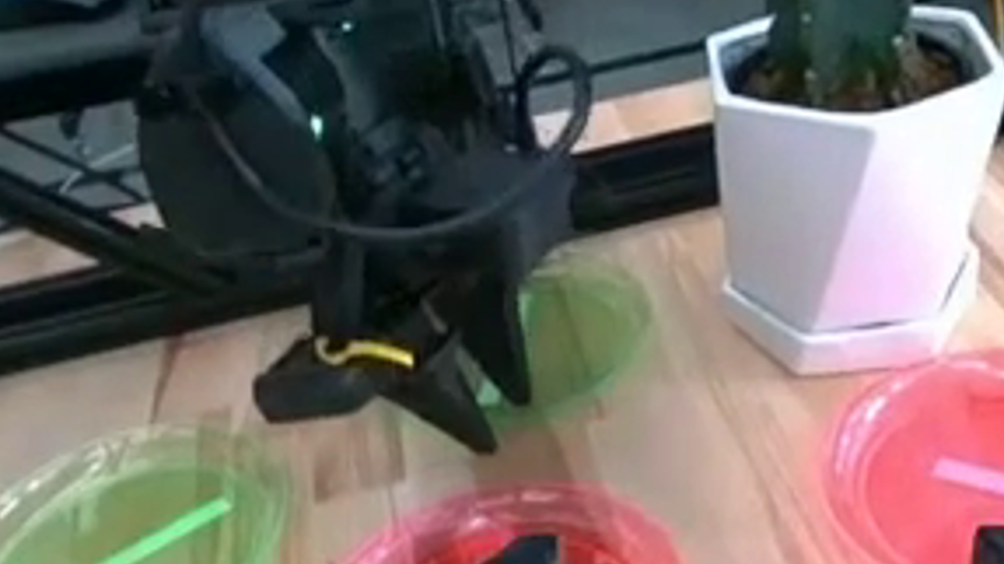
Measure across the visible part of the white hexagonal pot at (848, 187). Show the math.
True size: about 11.9 cm
Opposite edges: (722, 200), (980, 182)
Size in the image = sqrt((980 - 722)^2 + (200 - 182)^2) = 259 px
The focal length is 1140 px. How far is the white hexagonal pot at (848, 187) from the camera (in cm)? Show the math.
Distance from the camera = focal length * true size / size in the image = 1140 * 11.9 / 259 = 52.4 cm
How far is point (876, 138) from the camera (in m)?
0.478
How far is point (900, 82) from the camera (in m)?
0.512
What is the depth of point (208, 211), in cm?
38.0
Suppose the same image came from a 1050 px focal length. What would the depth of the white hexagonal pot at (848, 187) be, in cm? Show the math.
Distance from the camera = focal length * true size / size in the image = 1050 * 11.9 / 259 = 48.2 cm
